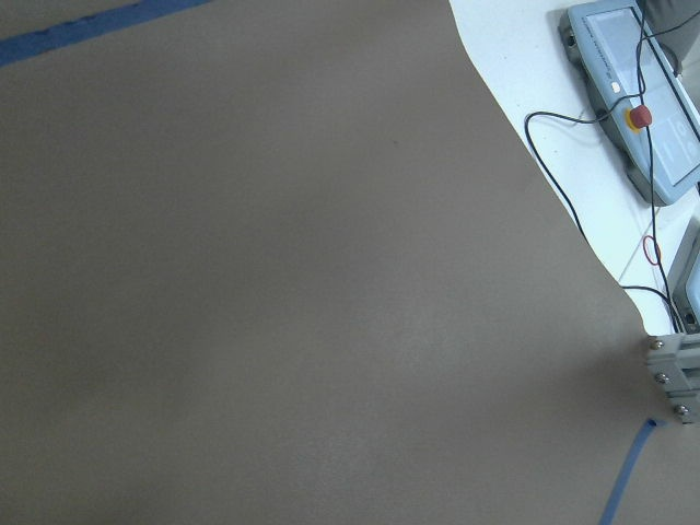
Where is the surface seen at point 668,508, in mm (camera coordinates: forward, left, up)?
(369, -232, -177)

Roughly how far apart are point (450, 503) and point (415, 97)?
245 millimetres

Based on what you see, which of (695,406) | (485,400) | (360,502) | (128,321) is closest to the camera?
(128,321)

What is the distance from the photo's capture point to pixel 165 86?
24.0cm

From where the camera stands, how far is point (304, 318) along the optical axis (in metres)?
0.248

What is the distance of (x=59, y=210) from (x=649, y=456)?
1.338ft

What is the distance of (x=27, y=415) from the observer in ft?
0.584

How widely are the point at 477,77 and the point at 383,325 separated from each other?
21.6cm

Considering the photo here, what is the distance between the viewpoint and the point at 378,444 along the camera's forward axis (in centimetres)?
25.2

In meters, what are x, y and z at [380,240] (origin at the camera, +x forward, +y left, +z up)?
(0.287, -0.017, 0.014)

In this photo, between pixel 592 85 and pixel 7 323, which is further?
pixel 592 85

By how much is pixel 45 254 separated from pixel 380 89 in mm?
212

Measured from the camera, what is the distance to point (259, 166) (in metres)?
0.257

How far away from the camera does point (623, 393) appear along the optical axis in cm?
37.4

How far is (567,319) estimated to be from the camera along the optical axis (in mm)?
360

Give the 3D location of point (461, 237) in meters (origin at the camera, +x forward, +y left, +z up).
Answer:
(0.324, -0.070, 0.018)

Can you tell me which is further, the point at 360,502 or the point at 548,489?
the point at 548,489

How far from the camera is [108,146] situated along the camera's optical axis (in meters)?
0.218

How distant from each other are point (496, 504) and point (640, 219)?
541 millimetres

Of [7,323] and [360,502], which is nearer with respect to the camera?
[7,323]

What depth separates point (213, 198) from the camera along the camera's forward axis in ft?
0.783

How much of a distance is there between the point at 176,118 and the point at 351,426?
0.168 m

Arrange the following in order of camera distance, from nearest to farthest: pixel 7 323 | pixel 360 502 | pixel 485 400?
pixel 7 323, pixel 360 502, pixel 485 400
